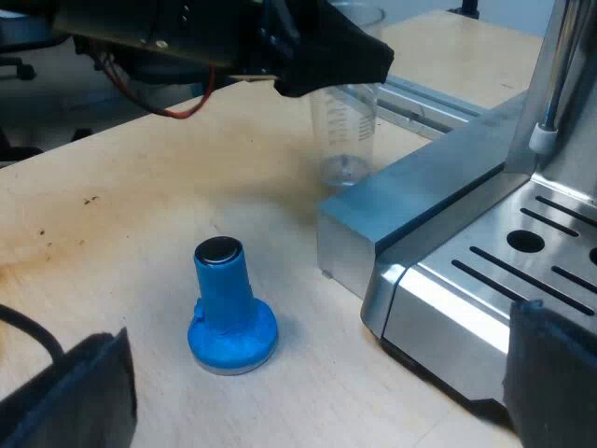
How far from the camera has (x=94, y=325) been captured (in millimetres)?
345

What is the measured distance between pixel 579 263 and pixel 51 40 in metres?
0.91

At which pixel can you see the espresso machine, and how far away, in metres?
(485, 271), 0.285 metres

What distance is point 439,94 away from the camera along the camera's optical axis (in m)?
0.50

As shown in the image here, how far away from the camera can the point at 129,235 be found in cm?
41.2

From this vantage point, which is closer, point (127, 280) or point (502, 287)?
point (502, 287)

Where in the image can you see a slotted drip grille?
(550, 252)

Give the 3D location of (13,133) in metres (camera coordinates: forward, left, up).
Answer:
(2.045, 1.043, 0.357)

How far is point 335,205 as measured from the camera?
34.3 cm

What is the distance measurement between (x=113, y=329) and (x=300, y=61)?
19.0 cm

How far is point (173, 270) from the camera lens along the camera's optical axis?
381mm

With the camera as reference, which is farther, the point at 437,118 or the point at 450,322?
the point at 437,118

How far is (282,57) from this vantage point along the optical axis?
291 mm

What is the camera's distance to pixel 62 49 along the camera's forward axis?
2.65 m

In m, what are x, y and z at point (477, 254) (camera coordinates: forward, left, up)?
(0.301, -0.090, -0.011)

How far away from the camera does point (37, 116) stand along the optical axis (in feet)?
7.03

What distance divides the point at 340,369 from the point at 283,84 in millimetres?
157

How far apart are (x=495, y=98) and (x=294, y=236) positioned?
276 mm

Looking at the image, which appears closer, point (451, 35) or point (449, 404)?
point (449, 404)
